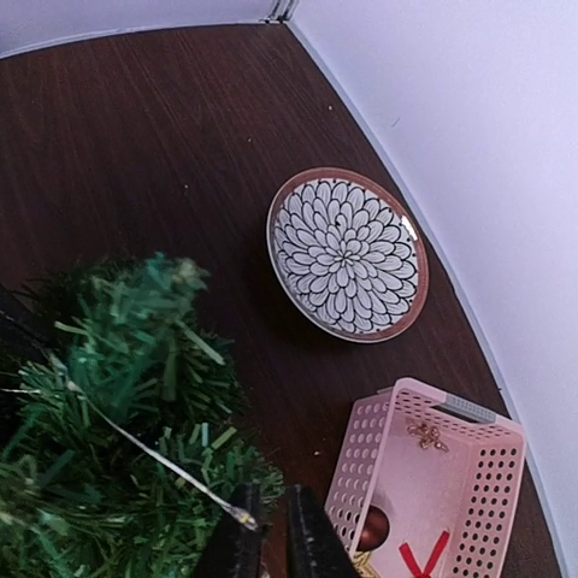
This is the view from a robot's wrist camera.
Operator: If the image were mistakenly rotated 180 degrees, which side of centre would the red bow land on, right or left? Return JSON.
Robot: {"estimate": "left"}
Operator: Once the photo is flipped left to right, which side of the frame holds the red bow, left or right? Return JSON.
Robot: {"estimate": "left"}
